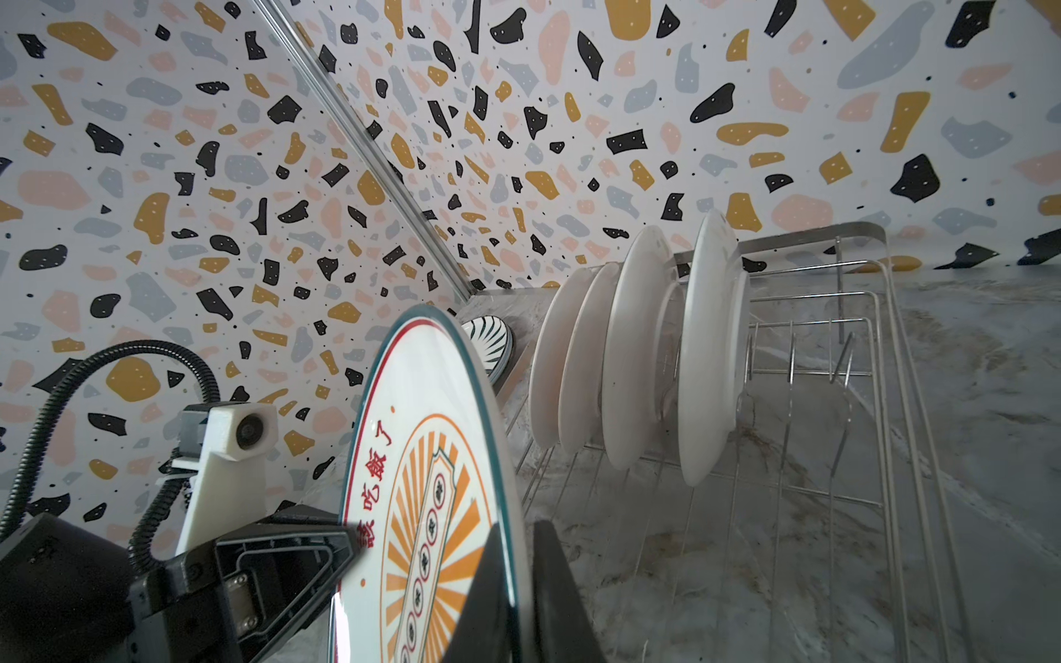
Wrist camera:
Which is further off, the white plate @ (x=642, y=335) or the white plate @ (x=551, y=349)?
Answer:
the white plate @ (x=551, y=349)
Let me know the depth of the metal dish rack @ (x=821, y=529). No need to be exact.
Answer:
around 272 millimeters
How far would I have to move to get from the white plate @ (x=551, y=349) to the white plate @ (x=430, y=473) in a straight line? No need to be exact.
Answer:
around 181 millimeters
